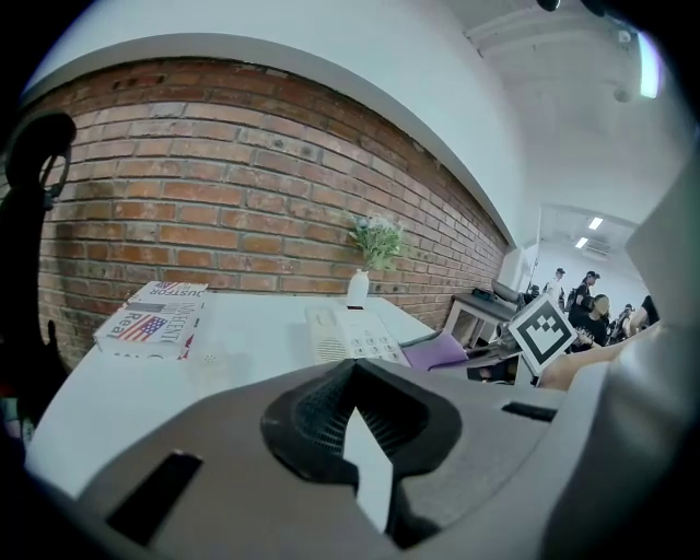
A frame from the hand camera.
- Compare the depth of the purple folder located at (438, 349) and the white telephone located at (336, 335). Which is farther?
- The white telephone.
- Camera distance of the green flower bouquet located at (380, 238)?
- 19.6 inches.
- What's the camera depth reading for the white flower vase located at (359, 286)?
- 20.0 inches.
